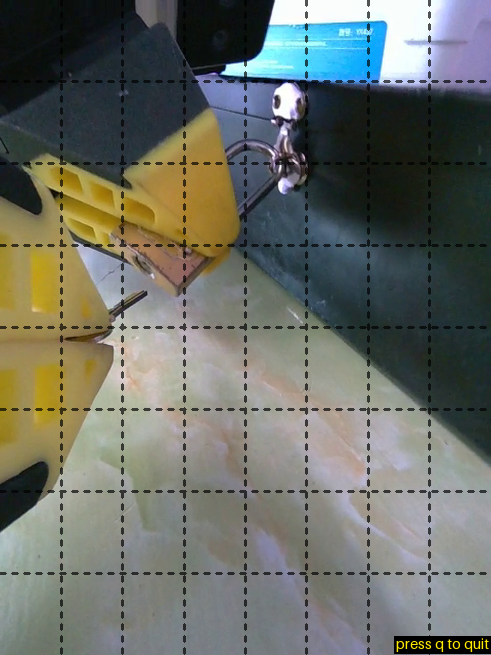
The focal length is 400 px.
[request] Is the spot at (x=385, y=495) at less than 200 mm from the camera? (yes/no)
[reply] yes
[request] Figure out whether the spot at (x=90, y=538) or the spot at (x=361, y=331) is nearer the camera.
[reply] the spot at (x=90, y=538)
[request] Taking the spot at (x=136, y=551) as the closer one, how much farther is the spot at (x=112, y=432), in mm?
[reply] about 29 mm
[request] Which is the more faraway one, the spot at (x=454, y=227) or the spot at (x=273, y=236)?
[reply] the spot at (x=273, y=236)
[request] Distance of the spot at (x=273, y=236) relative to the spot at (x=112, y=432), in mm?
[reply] about 116 mm
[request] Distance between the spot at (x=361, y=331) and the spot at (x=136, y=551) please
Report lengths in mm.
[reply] about 106 mm
